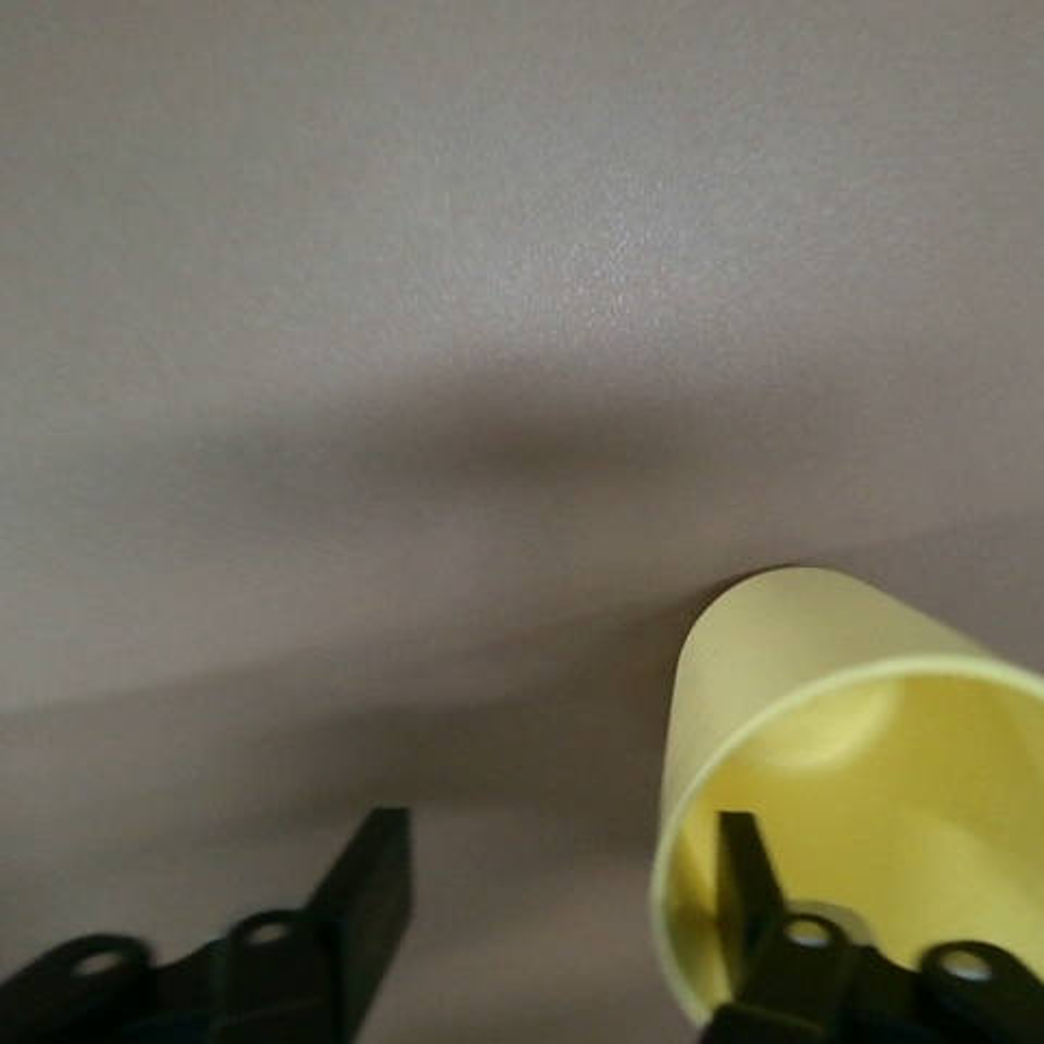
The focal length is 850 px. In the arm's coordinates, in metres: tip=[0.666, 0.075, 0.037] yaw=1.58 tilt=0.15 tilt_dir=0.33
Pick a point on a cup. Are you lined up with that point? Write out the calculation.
Cup: pixel (936, 792)
Spot straight below the gripper: (565, 732)
Offset right in the image: about 0.083 m
Offset up in the image: about -0.002 m
Image right, in the arm's axes = (cos(yaw), sin(yaw)) = (cos(1.58), sin(1.58)) = (-0.009, 1.000)
Image up, in the arm's axes = (-sin(yaw), cos(yaw)) = (-1.000, -0.009)
Move = offset right * image right + offset up * image up = 0.083 * (-0.009, 1.000) + (-0.002) * (-1.000, -0.009) = (0.001, 0.083) m
New position = tip + move = (0.666, 0.075) + (0.001, 0.083) = (0.667, 0.158) m
Distance to move = sqrt(0.001^2 + 0.083^2) = 0.083 m
Lined up (within 0.02 m)? 0.083 >= 0.02, so no
